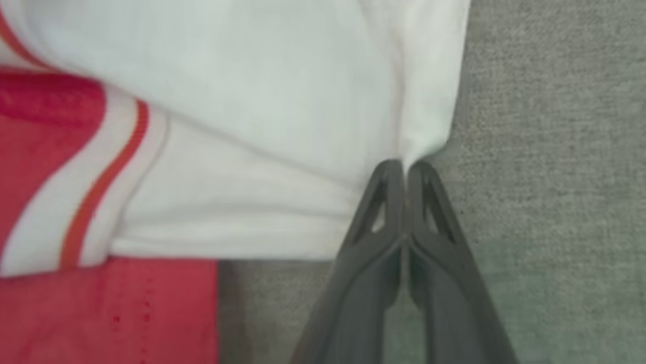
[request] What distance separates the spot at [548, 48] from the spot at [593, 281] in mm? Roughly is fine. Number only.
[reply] 56
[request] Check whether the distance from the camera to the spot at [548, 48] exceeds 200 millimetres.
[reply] no
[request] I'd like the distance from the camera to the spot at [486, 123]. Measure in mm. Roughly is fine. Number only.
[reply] 106
